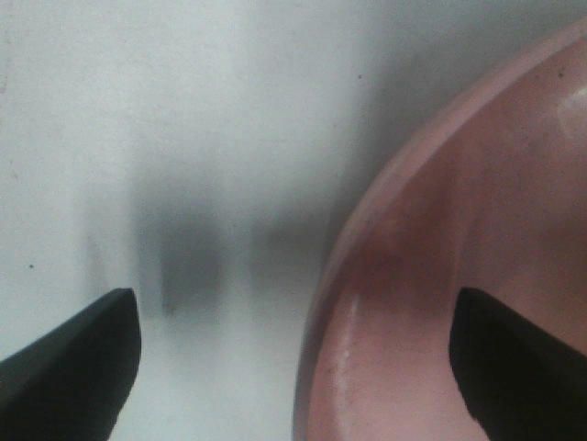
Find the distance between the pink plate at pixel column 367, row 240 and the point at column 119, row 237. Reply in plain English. The segment joining the pink plate at pixel column 367, row 240 and the point at column 119, row 237 has a length of 6.8 cm.
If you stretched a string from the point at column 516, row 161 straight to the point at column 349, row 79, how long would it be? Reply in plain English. The real-world distance between the point at column 516, row 161 and the point at column 349, row 79 is approximately 4.9 cm.
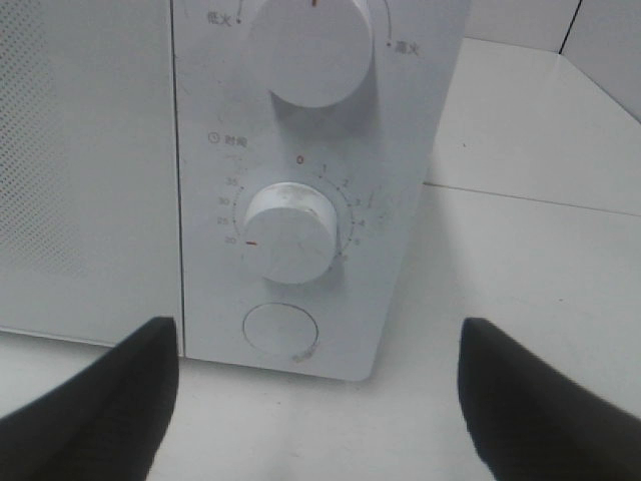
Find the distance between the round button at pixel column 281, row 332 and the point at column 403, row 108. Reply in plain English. The segment joining the round button at pixel column 281, row 332 and the point at column 403, row 108 has a length of 12.2 cm.
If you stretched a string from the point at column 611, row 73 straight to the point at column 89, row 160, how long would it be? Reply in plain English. The real-world distance between the point at column 611, row 73 and the point at column 89, row 160 is approximately 83.3 cm.
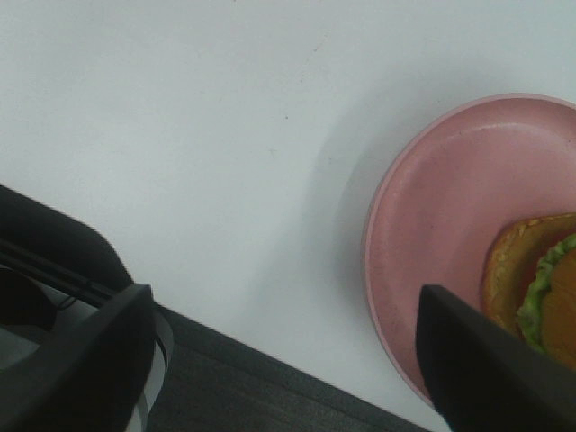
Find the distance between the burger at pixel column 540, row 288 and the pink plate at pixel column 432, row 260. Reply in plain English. The segment joining the burger at pixel column 540, row 288 and the pink plate at pixel column 432, row 260 has a length of 6.5 cm.
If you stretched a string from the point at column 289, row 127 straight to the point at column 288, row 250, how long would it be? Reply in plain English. The real-world distance between the point at column 289, row 127 and the point at column 288, row 250 is approximately 7.9 cm.
